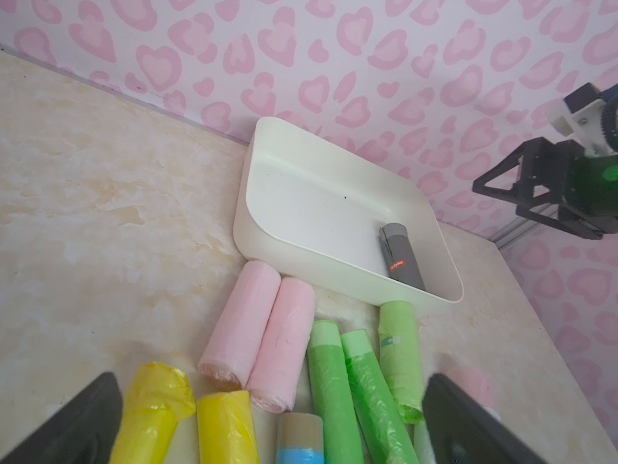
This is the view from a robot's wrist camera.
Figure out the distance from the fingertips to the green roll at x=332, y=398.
26.3 centimetres

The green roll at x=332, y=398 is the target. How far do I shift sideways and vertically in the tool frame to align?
right: 6.2 centimetres, then down: 21.3 centimetres

